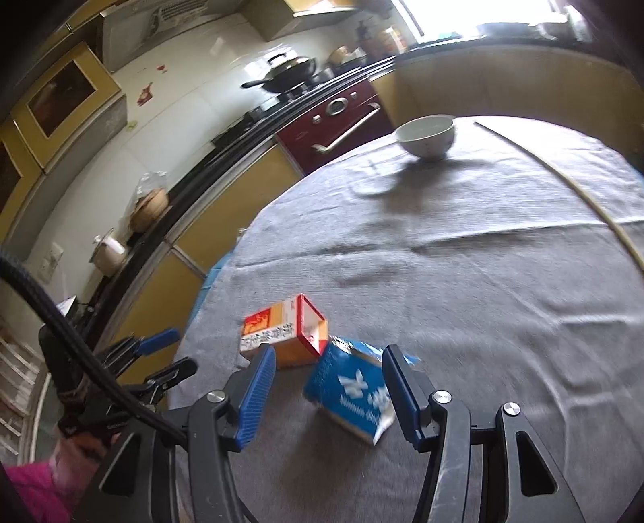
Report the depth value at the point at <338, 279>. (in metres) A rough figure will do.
approximately 0.30 metres
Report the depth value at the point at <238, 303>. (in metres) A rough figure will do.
approximately 0.39 metres
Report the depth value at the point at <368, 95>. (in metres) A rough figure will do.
approximately 0.81 metres
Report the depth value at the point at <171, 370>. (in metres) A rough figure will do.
approximately 0.18 metres
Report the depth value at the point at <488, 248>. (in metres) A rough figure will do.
approximately 0.21 metres
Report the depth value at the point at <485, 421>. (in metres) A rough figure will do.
approximately 0.06 metres
